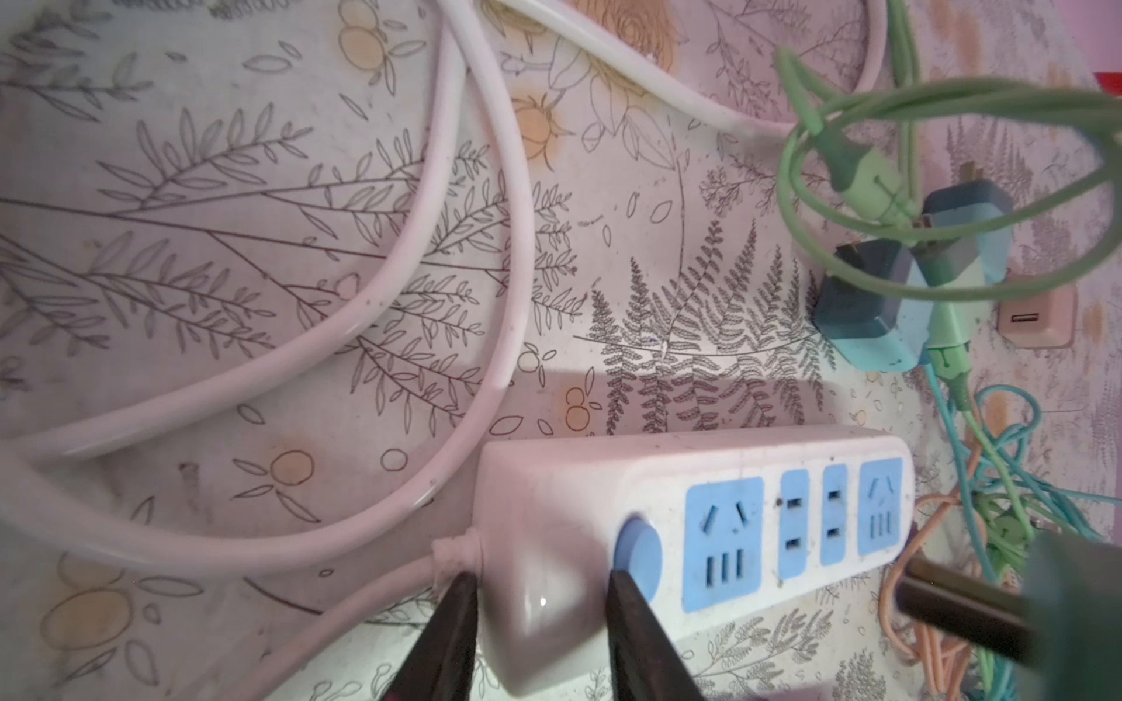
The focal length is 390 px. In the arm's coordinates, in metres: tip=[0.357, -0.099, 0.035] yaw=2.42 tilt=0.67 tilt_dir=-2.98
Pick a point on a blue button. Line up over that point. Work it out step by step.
Blue button: pixel (637, 555)
Where the gripper would land: (547, 585)
Gap right in the picture ≈ 0.014 m
Gap up in the picture ≈ 0.010 m
Picture right, in the arm's axes = (cos(yaw), sin(yaw)) = (cos(2.42), sin(2.42)) = (-0.751, 0.661)
Picture up, in the arm's axes = (-sin(yaw), cos(yaw)) = (-0.661, -0.751)
Move = gap right · picture right + gap up · picture up = 0.014 · (-0.751, 0.661) + 0.010 · (-0.661, -0.751) = (-0.017, 0.002) m
Goal = tip + move = (0.357, -0.099) + (-0.017, 0.002) = (0.340, -0.097) m
Length of the move = √((-0.017)² + 0.002²) = 0.017 m
Lined up before the move (within 0.02 m)? 0.017 < 0.02, so yes
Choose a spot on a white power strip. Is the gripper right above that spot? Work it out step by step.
White power strip: pixel (547, 486)
Where the gripper would land: (547, 585)
Gap right in the picture ≈ -0.007 m
Gap up in the picture ≈ 0.026 m
Picture right, in the arm's axes = (cos(yaw), sin(yaw)) = (cos(2.42), sin(2.42)) = (-0.751, 0.661)
Picture up, in the arm's axes = (-sin(yaw), cos(yaw)) = (-0.661, -0.751)
Move = gap right · picture right + gap up · picture up = -0.007 · (-0.751, 0.661) + 0.026 · (-0.661, -0.751) = (-0.012, -0.024) m
Goal = tip + move = (0.357, -0.099) + (-0.012, -0.024) = (0.345, -0.123) m
Length of the move = √((-0.012)² + (-0.024)²) = 0.027 m
Lined up (within 0.02 m)? 0.027 ≥ 0.02, so no
